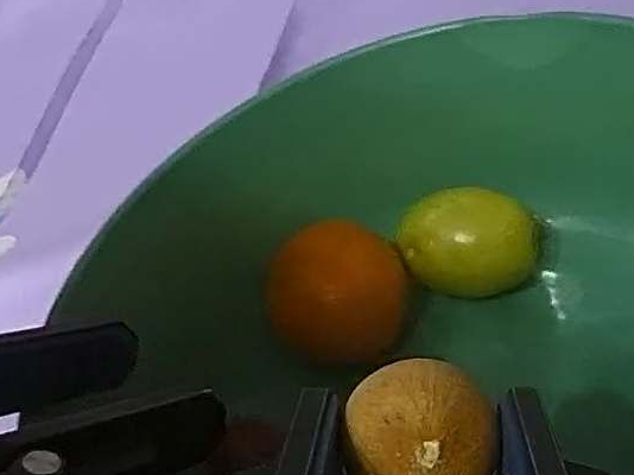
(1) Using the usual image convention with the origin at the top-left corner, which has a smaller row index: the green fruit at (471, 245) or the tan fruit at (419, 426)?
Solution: The green fruit.
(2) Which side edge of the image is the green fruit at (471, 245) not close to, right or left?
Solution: Left.
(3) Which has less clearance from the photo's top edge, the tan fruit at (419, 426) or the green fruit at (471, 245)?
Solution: The green fruit.
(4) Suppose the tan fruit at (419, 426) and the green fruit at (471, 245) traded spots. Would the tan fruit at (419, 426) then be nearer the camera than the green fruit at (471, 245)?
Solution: No.
